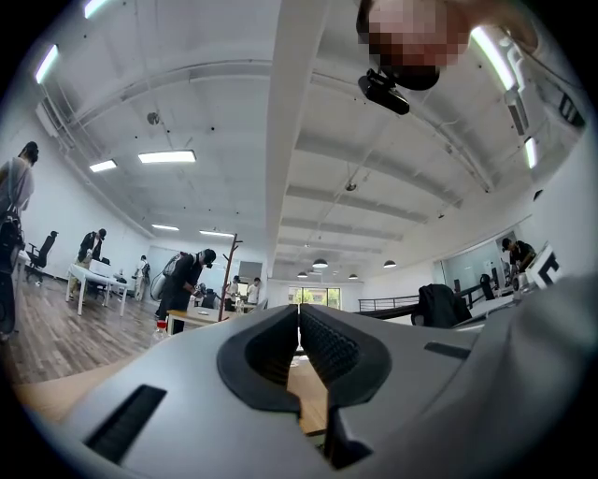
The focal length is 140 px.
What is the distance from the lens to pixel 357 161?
2.523m

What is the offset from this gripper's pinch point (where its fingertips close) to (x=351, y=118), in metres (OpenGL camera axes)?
(0.887, 2.050, -1.769)

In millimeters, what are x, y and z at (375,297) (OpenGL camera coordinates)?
(3690, -2887, -6030)

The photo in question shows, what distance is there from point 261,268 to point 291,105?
215.88 inches

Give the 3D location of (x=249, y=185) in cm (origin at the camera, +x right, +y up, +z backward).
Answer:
(-129.1, 137.2, -353.9)

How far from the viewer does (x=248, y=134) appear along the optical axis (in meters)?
2.235

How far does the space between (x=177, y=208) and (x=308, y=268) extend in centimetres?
620.3

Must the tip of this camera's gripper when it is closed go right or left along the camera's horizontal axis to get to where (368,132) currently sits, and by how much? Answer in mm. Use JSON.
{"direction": "right", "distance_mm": 1261}

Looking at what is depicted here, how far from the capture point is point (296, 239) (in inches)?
245.67

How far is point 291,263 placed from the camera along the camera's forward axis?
22.253 feet

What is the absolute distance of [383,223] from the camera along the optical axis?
4986 mm

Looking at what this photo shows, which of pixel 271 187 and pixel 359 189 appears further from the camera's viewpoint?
pixel 359 189

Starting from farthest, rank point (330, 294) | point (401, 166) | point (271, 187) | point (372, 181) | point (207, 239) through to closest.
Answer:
point (330, 294) → point (207, 239) → point (372, 181) → point (401, 166) → point (271, 187)

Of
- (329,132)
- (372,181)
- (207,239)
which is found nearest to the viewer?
(329,132)

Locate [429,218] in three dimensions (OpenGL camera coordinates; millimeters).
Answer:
(5159, 738, -4381)

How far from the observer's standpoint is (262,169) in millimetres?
3071

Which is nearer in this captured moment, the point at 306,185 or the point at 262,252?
the point at 306,185

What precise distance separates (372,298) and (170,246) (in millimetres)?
9443

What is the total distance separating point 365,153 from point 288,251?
518.0 centimetres

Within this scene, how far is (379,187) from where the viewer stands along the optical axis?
340.8 cm

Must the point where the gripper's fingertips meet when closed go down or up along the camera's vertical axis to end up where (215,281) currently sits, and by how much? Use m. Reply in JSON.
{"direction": "down", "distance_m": 1.650}

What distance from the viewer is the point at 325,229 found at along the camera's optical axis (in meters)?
5.253

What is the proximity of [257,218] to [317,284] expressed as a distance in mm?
3963

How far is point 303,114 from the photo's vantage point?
190.5cm

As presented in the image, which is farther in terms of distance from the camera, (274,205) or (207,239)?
(207,239)

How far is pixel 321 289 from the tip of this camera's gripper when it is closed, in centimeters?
677.1

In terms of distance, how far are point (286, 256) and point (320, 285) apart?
2.145 metres
